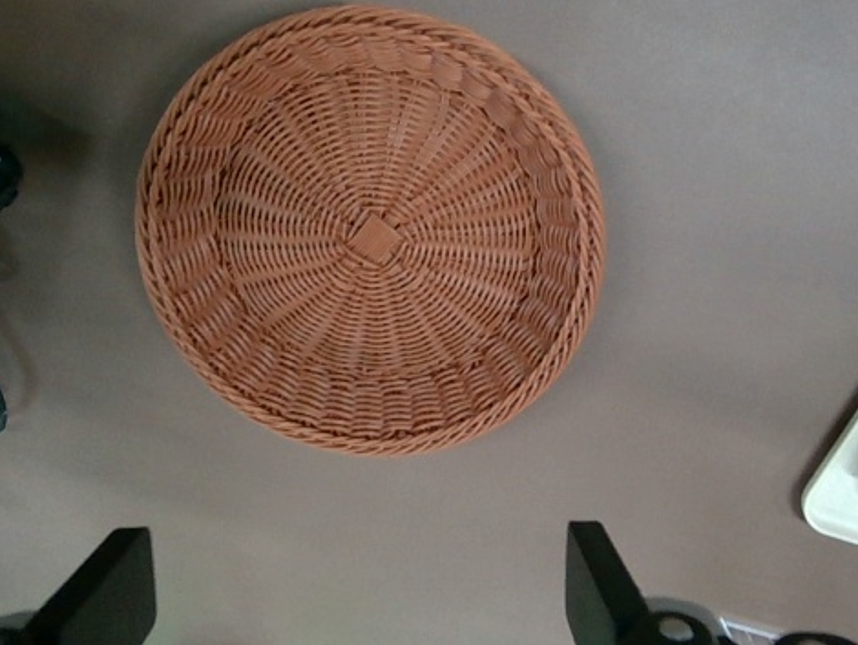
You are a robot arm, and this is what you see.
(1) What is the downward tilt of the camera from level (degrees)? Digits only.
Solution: 65
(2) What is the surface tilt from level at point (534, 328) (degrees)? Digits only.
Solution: 63
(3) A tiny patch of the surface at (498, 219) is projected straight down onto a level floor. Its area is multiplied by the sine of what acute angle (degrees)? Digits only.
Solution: 89
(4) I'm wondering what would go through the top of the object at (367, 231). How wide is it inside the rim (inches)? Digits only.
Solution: 10.7
